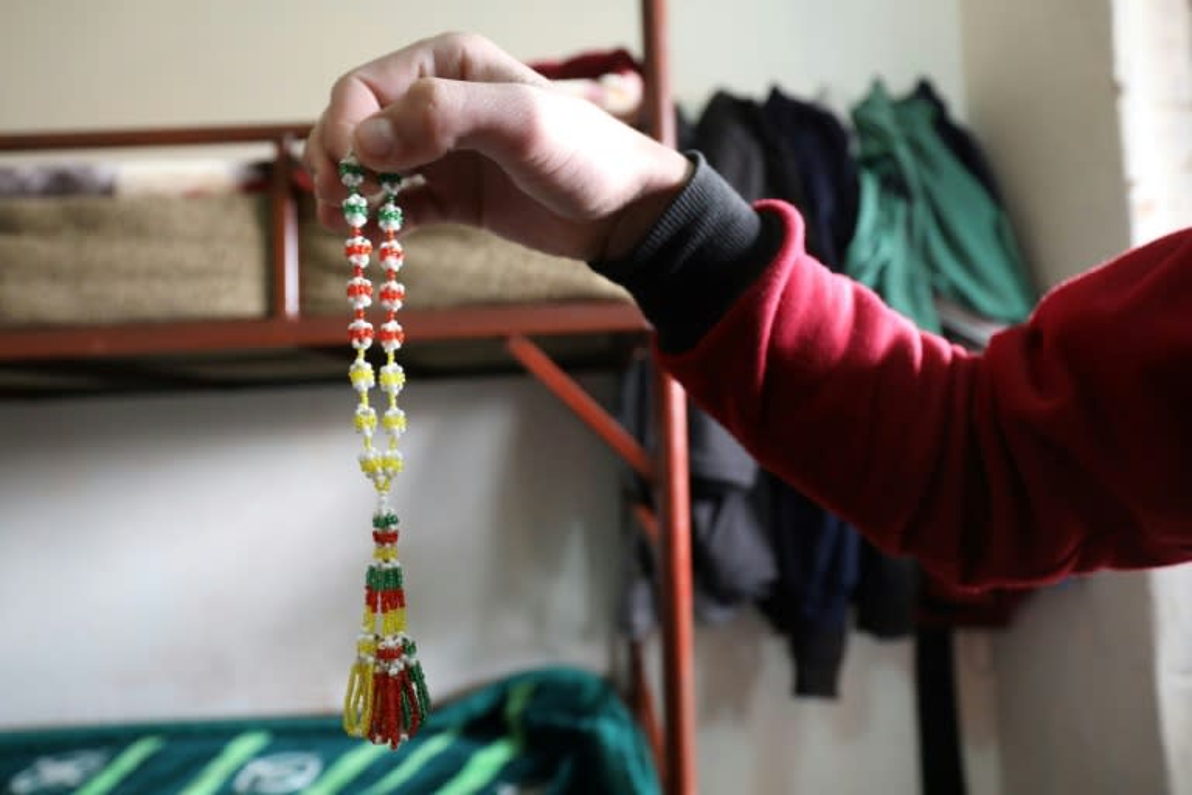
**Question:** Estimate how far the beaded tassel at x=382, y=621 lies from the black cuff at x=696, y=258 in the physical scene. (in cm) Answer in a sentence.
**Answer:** The straight-line distance between the black cuff at x=696, y=258 and the beaded tassel at x=382, y=621 is 20.8 cm.

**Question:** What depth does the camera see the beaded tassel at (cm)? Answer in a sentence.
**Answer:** The beaded tassel lies at roughly 35.9 cm from the camera.

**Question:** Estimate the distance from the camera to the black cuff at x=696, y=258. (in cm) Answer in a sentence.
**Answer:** The black cuff at x=696, y=258 lies at roughly 40.5 cm from the camera.

